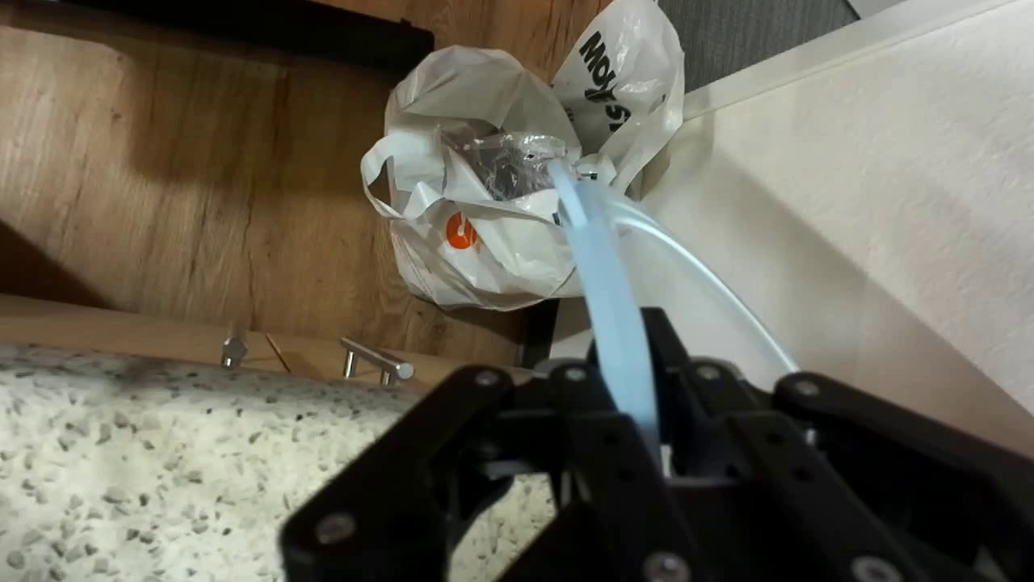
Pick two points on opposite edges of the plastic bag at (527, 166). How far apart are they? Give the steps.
True size ≈ 37.8 cm
Edge pixels: (377, 209), (680, 124)
Size in the image = √((680 − 377)² + (209 − 124)²) = 315 px
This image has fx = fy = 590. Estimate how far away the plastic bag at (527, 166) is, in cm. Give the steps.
Distance from the camera = focal length × true size / size in the image = 590 × 37.8 / 315 = 70.8 cm
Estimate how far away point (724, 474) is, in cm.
10.5
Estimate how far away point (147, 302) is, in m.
0.867
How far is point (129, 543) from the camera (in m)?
0.146
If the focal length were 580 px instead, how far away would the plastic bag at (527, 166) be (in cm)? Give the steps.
Distance from the camera = focal length × true size / size in the image = 580 × 37.8 / 315 = 69.6 cm
